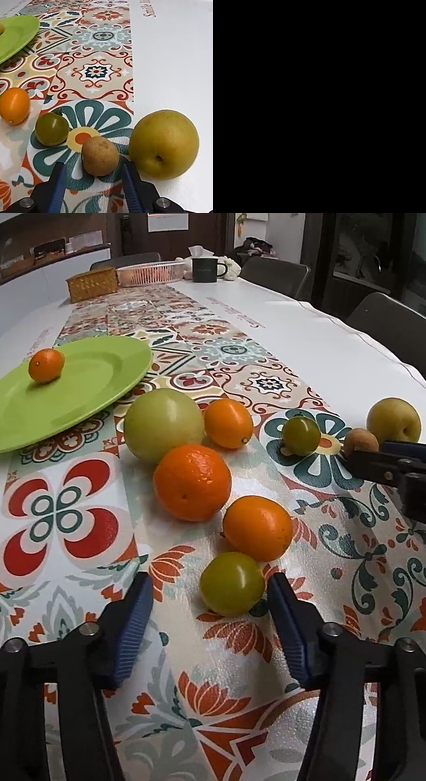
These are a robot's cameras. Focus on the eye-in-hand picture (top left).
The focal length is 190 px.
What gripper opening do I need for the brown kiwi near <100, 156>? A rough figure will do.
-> 1 inch
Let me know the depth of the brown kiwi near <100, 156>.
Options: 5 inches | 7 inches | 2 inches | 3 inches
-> 5 inches
